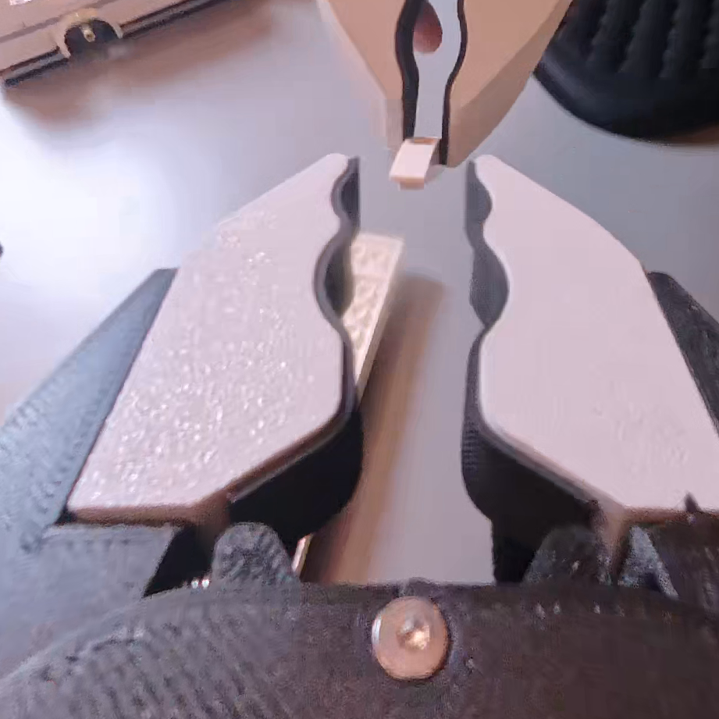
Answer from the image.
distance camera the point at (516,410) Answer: 7.6 cm
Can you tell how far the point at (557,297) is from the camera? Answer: 8.8 cm
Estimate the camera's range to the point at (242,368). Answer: 8.2 cm
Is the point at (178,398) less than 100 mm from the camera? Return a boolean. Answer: true
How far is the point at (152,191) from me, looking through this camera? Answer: 27.6 cm
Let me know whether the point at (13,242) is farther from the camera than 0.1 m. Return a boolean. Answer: true
